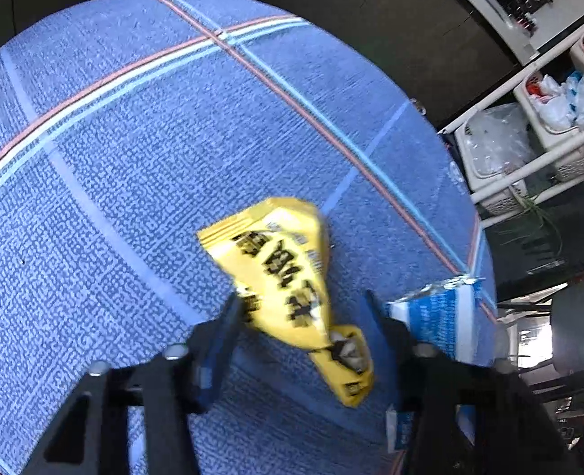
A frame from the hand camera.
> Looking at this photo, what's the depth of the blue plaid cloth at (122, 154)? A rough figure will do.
12 cm
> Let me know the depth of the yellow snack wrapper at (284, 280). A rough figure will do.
11 cm
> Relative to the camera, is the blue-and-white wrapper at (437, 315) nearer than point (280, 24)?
yes
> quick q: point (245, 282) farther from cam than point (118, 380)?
yes
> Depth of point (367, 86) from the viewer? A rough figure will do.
25 cm
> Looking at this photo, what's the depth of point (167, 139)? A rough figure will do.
14 cm
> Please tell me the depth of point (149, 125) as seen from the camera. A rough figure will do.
13 cm
